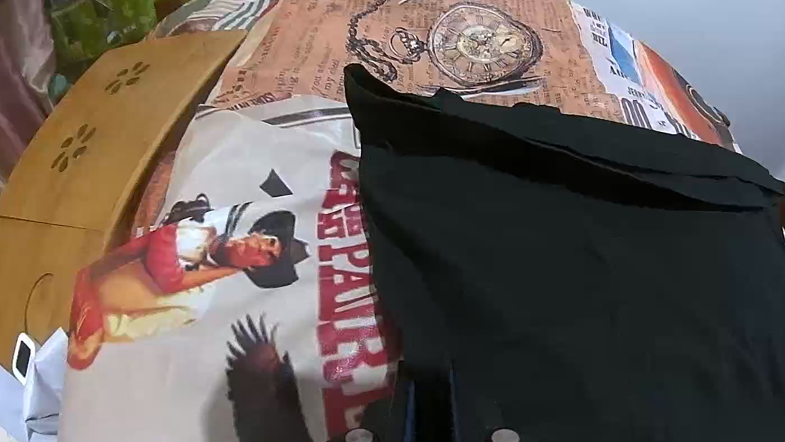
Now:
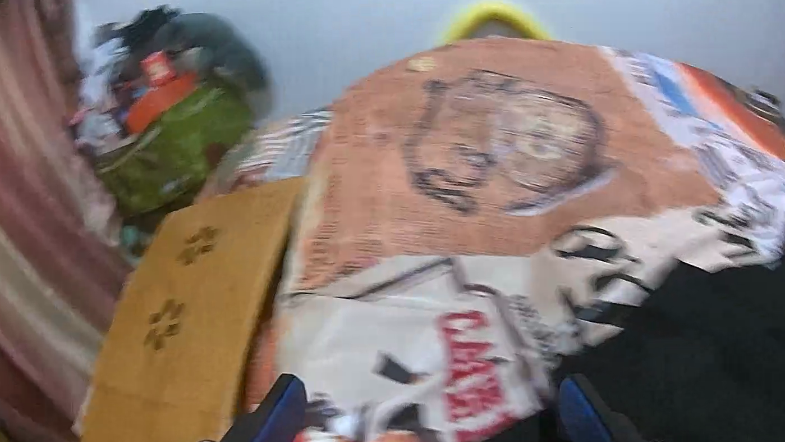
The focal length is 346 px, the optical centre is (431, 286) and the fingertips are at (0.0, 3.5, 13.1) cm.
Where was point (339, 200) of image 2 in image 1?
[273, 45]
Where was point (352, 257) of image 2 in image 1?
[269, 89]
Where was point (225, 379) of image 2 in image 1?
[117, 196]
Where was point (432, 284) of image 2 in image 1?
[335, 126]
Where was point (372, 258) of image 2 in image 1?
[287, 93]
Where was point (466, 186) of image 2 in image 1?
[395, 60]
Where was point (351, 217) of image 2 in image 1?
[280, 60]
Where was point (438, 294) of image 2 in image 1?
[336, 135]
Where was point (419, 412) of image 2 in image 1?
[287, 221]
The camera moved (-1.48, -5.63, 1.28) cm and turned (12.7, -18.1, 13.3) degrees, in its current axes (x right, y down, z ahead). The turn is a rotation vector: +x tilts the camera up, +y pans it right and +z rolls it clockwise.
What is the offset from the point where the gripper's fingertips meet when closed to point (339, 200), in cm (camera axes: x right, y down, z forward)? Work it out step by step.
In image 1: (273, 45)
Lens distortion: too large to triangulate
Depth ≈ 33.4 cm
Right of the camera ≈ -9.4 cm
Down from the camera ≈ -8.6 cm
Offset = (right, down, depth) − fingertips = (-9.4, -8.6, 33.4) − (0.0, 3.5, 13.1) = (-9.4, -12.1, 20.3) cm
If I closed now, would that point be between the fingertips? no
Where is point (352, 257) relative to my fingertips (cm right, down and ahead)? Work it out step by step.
In image 1: (269, 89)
Lens distortion: too large to triangulate
Depth ≈ 28.4 cm
Right of the camera = (x − centre x) × depth / focal length = (352 − 431) × 28.4 / 346 = -6.5 cm
Down from the camera = (y − centre y) × depth / focal length = (257 − 286) × 28.4 / 346 = -2.4 cm
Offset = (right, down, depth) − fingertips = (-6.5, -2.4, 28.4) − (0.0, 3.5, 13.1) = (-6.5, -5.9, 15.3) cm
If I closed now, would that point be between the fingertips? no
